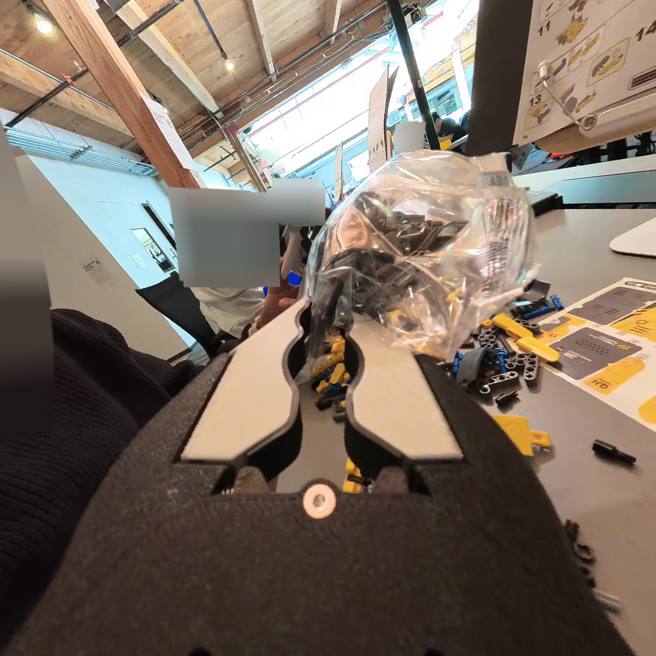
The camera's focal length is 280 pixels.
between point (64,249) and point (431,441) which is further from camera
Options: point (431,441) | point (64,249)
point (64,249)
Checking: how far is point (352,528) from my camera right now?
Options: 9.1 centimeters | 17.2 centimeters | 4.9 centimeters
4.9 centimeters
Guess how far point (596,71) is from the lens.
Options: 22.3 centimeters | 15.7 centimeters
22.3 centimeters
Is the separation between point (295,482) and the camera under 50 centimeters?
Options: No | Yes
Yes
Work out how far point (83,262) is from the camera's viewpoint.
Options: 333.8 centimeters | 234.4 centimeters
333.8 centimeters
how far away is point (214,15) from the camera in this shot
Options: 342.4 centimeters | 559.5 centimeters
342.4 centimeters
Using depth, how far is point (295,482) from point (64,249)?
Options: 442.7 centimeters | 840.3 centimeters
442.7 centimeters
